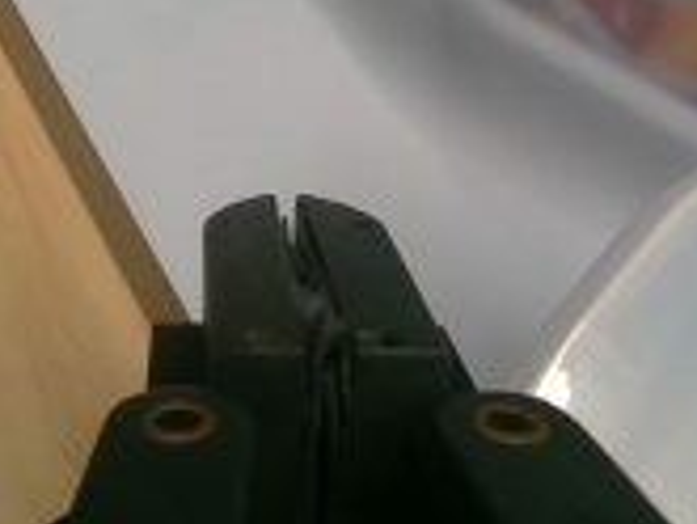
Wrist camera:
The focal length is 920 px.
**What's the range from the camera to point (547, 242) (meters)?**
Estimated at 0.176 meters.

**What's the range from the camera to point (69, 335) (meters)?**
Estimated at 0.174 meters.

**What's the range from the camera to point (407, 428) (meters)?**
Estimated at 0.080 meters.

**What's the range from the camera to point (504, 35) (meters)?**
Estimated at 0.193 meters.

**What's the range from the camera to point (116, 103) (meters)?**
Estimated at 0.181 meters.

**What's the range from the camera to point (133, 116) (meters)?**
Estimated at 0.180 meters.

